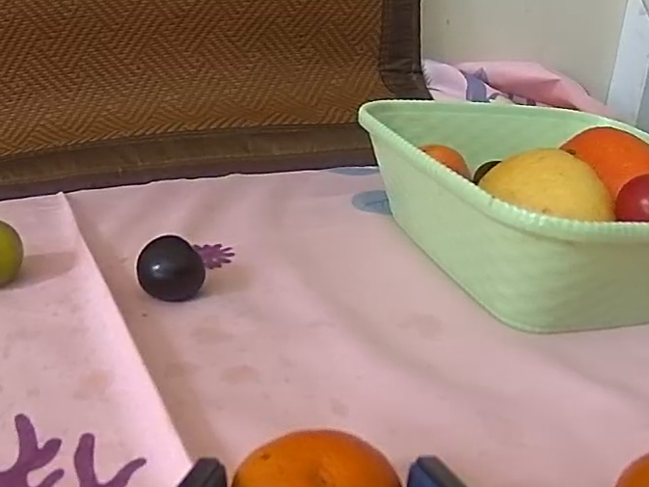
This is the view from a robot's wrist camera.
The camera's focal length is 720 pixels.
Operator: Toward which side of the image, left or right, must the dark plum move to be horizontally centred?
Robot: right
Operator: In this gripper camera view, is the dark plum too wide to fit between fingers that open to 0.05 m? Reply YES or NO.
Robot: NO
